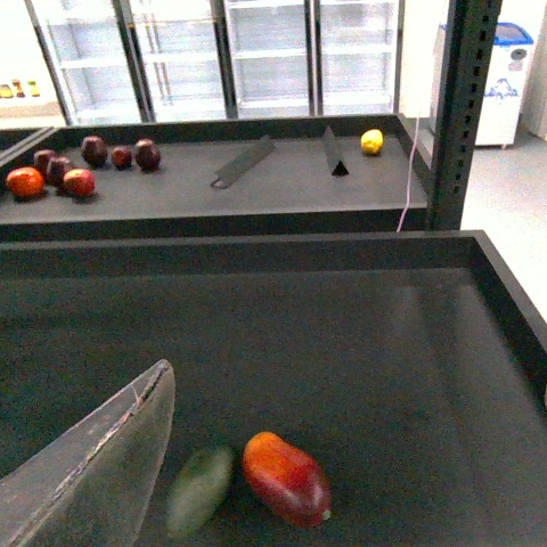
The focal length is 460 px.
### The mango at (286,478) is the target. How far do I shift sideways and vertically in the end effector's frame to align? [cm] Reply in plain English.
The in-plane displacement from the gripper axis to the mango at (286,478) amounts to 4.6 cm to the left and 33.7 cm down.

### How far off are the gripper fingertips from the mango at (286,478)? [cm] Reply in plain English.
The mango at (286,478) lies roughly 40.6 cm from the fingertips.

